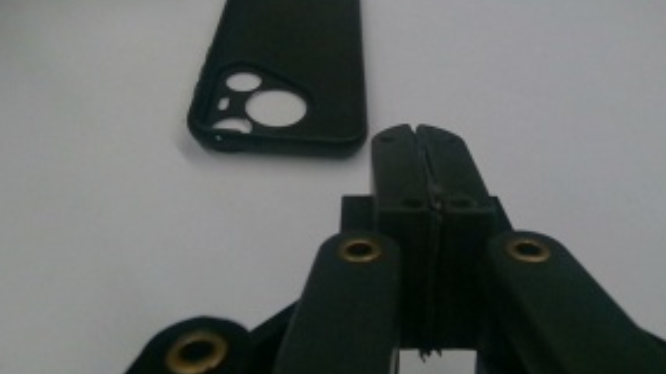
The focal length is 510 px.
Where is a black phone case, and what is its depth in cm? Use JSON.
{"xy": [286, 38], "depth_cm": 28.2}
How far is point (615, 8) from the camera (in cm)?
36.8
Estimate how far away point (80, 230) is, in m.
0.185
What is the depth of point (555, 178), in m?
0.235
